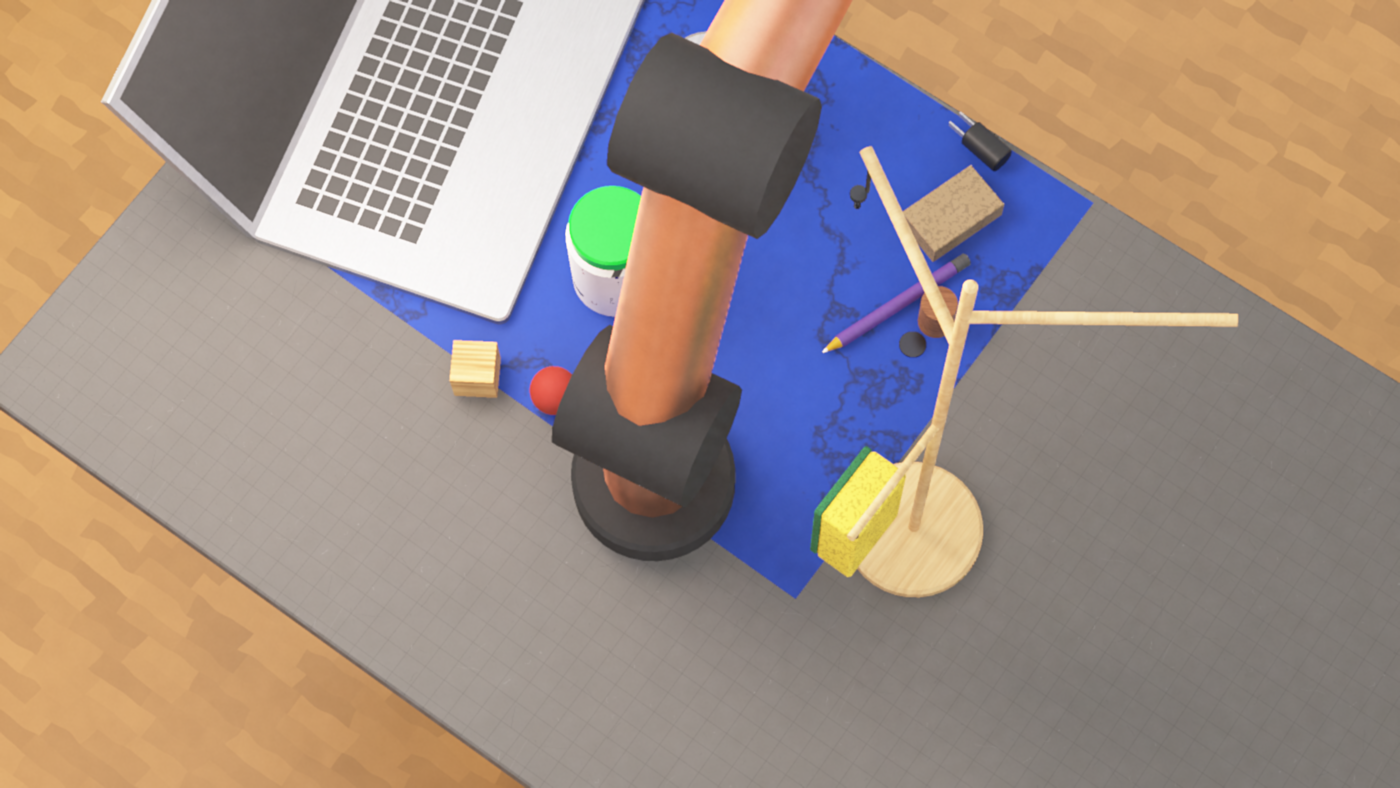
Where along the depth axis is the marker @ (896,304), counting from the camera?
1) 2.0 m 2) 1.0 m
1)

Determine the distance from the laptop @ (379,127) to the jar @ (601,245).
1) 0.1 m 2) 0.3 m
2)

How far from the camera would you say the laptop @ (379,127) is?
1) 4.3 m 2) 2.1 m
2)

What distance separates the spot at pixel (1281,236) from the sponge @ (852,509)?
1) 2.2 m 2) 4.7 m 3) 1.5 m 4) 3.2 m
3)

Say the depth of the spot at pixel (767,54).
1) 1.6 m 2) 1.0 m 3) 0.4 m 4) 0.7 m
1)

How far apart are the marker @ (896,304) and the spot at pixel (387,240) in real space, point to point?
1) 0.9 m 2) 0.4 m
2)

What's the camera's distance to the sponge @ (852,509)?
1) 1.7 m 2) 6.3 m 3) 3.3 m 4) 12.2 m
1)

Is the jar @ (601,245) located more distant from the camera compared to the spot at pixel (1281,236)?
1) Yes 2) No
2)

